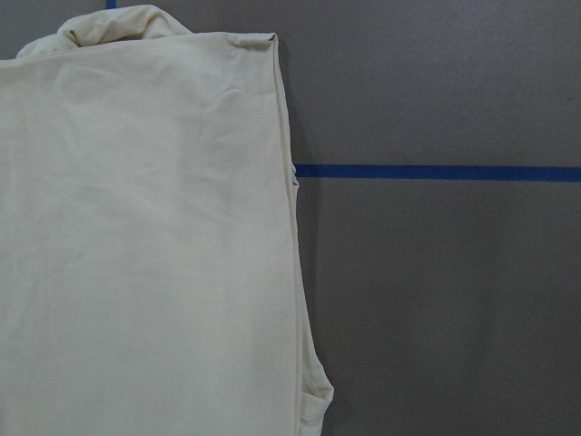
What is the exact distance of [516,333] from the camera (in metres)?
0.285

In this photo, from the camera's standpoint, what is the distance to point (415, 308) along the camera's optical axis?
300mm

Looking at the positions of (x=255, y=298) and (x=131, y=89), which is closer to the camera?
(x=255, y=298)

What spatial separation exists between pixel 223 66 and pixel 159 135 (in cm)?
7.6

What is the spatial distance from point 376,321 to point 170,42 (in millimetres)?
270

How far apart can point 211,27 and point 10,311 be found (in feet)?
0.981

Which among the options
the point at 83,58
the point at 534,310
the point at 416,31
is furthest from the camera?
the point at 83,58

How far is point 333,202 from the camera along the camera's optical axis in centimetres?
31.6

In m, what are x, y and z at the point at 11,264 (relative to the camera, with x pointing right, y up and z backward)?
(-0.246, -0.042, -0.367)

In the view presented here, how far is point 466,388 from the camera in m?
0.290

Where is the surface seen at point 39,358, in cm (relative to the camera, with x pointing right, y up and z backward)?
(-21.4, -12.0, -35.5)

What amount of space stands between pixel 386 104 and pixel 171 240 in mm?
197

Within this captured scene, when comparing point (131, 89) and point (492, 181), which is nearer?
point (492, 181)

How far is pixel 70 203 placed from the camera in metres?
0.354

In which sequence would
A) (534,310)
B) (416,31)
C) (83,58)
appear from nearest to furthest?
(534,310) < (416,31) < (83,58)

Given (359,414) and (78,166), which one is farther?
(78,166)

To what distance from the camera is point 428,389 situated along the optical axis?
29.5 centimetres

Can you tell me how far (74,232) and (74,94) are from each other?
0.376 feet

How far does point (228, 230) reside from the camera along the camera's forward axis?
32.8 cm

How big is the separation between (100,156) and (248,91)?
13.5 centimetres

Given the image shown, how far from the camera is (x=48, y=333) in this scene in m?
0.355

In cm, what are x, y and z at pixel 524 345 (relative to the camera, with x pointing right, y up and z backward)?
(15.8, -8.7, -28.4)

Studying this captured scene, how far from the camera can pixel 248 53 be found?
336 millimetres
